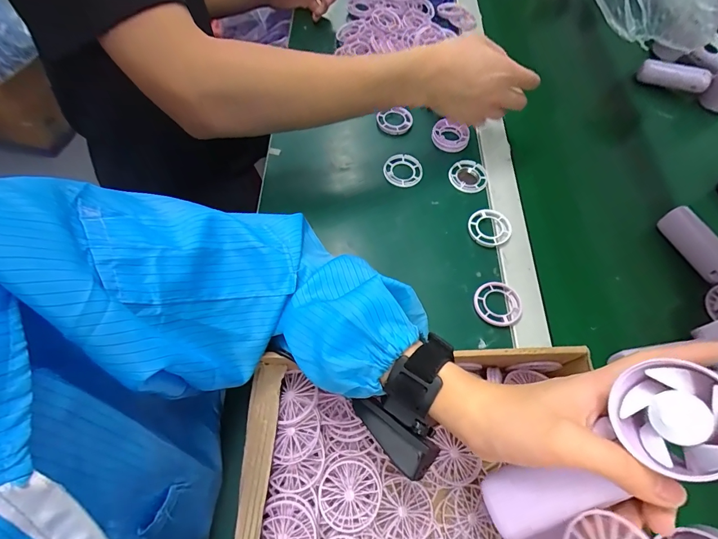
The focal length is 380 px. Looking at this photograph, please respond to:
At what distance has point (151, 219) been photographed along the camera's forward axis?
25.9 centimetres

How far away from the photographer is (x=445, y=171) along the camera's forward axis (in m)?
0.53

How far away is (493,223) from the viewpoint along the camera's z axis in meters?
0.49

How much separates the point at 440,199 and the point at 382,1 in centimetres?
49.4

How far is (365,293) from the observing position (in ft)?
0.91

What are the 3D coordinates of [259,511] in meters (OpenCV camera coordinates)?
(-0.074, 0.179, 0.281)

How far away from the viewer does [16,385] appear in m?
0.16

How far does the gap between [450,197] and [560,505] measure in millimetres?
373

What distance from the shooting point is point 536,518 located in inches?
9.06

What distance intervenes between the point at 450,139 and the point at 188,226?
0.43 meters

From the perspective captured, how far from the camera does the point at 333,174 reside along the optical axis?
1.706ft

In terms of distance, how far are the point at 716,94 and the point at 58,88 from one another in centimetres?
97.5

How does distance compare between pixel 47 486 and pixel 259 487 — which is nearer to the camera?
pixel 47 486

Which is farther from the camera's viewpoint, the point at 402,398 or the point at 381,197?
the point at 381,197

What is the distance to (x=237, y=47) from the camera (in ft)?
1.19

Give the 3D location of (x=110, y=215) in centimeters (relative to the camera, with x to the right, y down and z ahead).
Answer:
(-15.5, -3.4, 23.7)

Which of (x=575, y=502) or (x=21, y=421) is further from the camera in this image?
(x=575, y=502)

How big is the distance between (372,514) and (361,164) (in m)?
0.41

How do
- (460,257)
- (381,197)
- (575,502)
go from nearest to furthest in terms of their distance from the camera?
(575,502) < (460,257) < (381,197)

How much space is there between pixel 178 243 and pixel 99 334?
3.50 inches

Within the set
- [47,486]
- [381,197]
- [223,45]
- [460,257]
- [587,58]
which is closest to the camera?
[47,486]

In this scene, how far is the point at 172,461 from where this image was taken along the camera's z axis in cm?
25.1

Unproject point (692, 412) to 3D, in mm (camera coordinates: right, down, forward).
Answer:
(161, 69, 183)
